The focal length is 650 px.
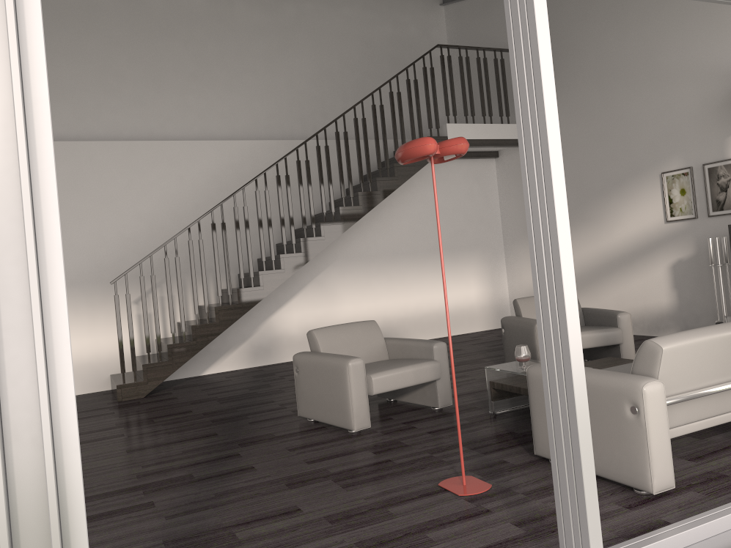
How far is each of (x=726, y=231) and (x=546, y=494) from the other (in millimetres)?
4946

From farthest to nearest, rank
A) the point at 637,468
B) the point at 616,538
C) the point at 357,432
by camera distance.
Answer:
the point at 357,432
the point at 637,468
the point at 616,538

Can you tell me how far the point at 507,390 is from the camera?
462 centimetres

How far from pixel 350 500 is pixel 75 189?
19.5 ft

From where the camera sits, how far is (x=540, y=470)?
3.51 metres

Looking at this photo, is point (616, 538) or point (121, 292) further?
point (121, 292)

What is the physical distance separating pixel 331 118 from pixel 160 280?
12.8ft

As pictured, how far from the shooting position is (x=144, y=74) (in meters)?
9.04

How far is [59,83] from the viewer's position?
338 inches

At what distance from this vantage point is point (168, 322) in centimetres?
812

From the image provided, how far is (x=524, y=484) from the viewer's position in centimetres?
333

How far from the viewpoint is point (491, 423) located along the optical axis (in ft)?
15.0

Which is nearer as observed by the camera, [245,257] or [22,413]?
[22,413]

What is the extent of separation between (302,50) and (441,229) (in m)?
3.55

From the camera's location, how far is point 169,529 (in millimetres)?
3205

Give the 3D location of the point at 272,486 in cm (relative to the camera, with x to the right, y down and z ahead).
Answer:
(-52, 119, 370)

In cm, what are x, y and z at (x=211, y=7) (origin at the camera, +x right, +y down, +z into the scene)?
(-227, -393, 946)

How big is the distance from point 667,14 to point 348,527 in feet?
22.3

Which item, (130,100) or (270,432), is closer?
(270,432)

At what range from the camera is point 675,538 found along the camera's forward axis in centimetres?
244

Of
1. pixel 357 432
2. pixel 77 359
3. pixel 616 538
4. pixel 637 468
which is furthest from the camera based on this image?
pixel 77 359

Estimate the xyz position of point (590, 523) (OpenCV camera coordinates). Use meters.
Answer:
(0.74, 0.82, 2.17)

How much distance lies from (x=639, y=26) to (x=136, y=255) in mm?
6634
